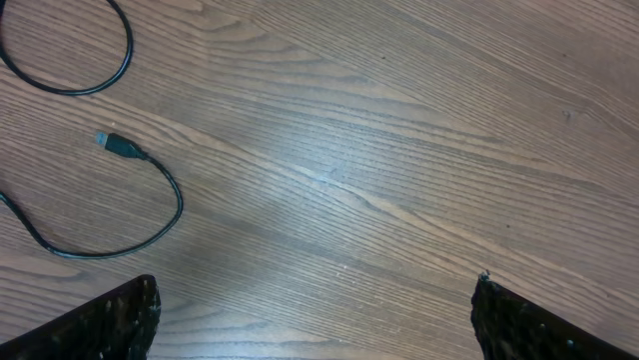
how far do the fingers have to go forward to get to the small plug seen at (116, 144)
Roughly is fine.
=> 0.21 m
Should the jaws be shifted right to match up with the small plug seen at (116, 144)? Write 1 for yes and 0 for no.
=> 0
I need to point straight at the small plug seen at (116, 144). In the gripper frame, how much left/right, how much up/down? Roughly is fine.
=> 0.19 m left / 0.03 m down
